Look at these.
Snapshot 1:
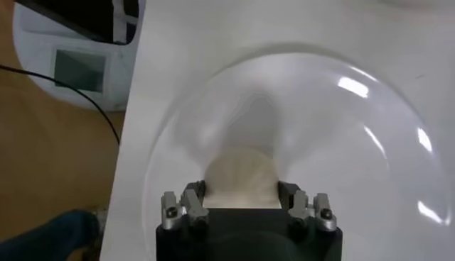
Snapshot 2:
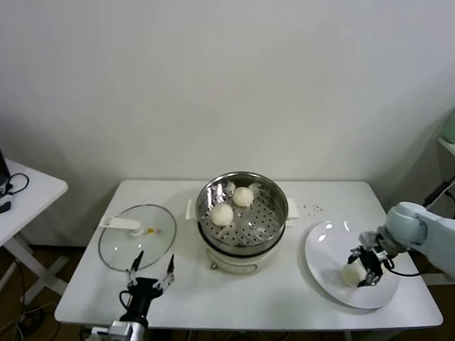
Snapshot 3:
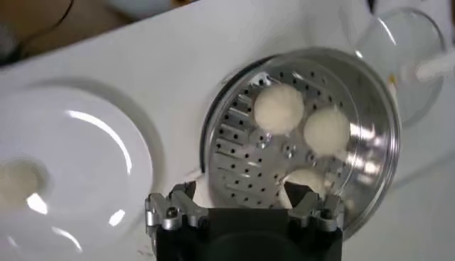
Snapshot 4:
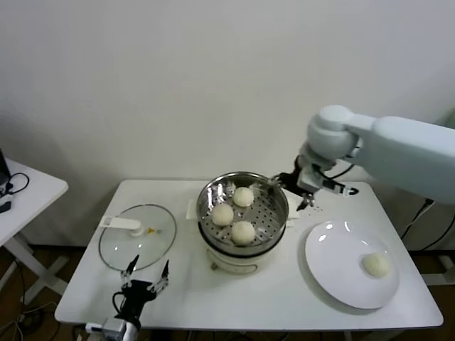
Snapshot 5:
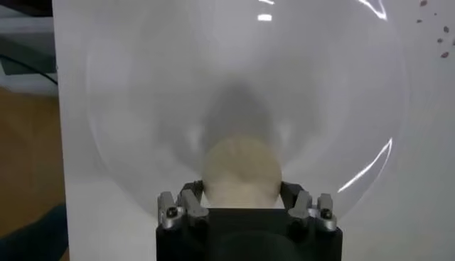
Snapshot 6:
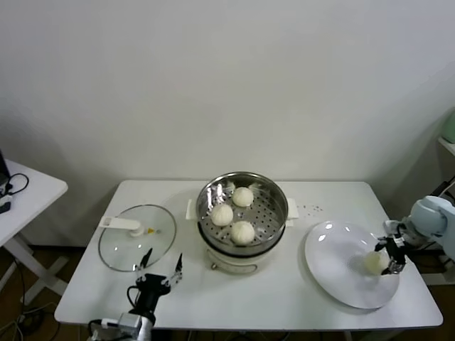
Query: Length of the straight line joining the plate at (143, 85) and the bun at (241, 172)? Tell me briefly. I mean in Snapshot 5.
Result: Close to 13.4 centimeters.
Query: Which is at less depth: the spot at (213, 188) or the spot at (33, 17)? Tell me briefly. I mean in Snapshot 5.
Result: Looks like the spot at (213, 188).
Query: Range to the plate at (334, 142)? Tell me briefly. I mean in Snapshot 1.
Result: Estimated at 26.2 centimeters.
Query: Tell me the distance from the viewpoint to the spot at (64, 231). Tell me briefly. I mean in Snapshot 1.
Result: Depth: 81.8 centimeters.
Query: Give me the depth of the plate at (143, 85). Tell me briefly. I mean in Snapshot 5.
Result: Around 23.9 centimeters.
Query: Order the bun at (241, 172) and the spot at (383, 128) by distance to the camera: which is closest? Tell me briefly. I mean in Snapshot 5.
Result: The bun at (241, 172) is closer to the camera.
